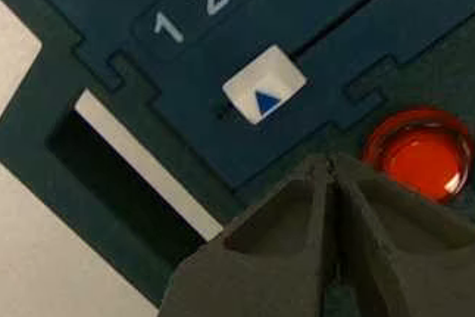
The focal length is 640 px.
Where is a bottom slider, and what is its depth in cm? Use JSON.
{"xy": [263, 86], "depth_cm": 16.5}
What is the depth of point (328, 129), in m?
0.184
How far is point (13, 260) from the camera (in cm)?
30.2
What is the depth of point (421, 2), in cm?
17.2
